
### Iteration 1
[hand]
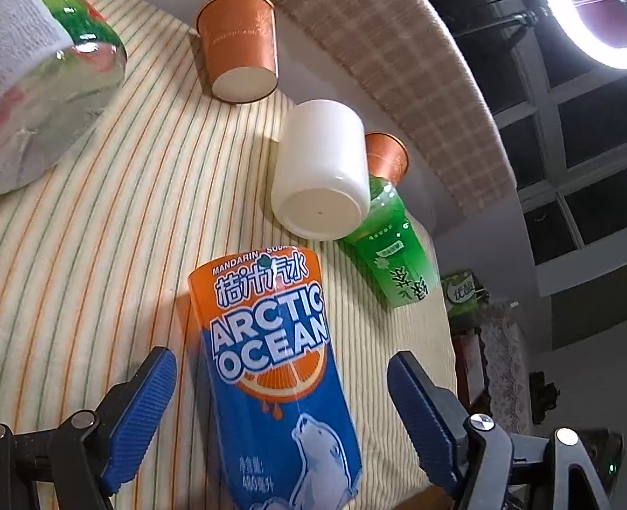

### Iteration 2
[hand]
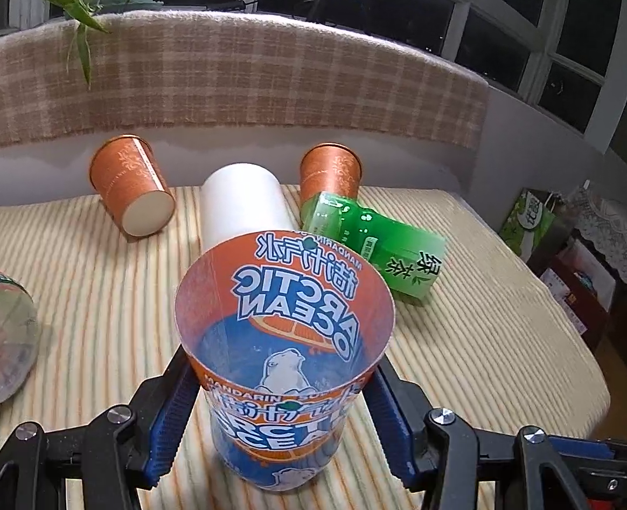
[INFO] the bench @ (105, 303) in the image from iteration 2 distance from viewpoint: 208 mm.
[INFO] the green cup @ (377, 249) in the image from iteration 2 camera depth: 258 mm.

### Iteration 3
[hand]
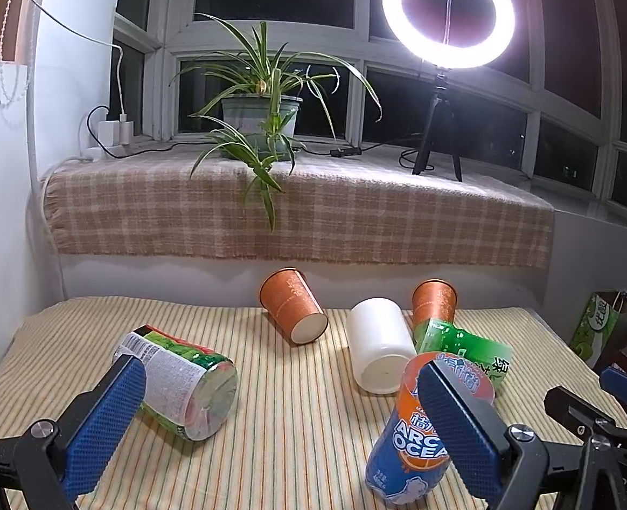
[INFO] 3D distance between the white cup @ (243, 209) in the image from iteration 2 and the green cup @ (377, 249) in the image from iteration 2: 108 mm.
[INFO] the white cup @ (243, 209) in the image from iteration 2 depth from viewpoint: 222 mm.
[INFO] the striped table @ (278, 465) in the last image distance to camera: 243 mm.
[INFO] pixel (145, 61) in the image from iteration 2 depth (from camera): 269 mm.
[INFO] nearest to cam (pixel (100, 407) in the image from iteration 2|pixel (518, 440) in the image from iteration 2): Pixel (518, 440) in the image from iteration 2.
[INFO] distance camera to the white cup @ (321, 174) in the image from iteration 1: 207 mm.
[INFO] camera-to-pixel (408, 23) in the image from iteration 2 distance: 1080 mm.
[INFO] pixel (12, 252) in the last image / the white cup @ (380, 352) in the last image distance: 529 mm.
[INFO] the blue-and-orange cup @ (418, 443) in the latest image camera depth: 183 mm.
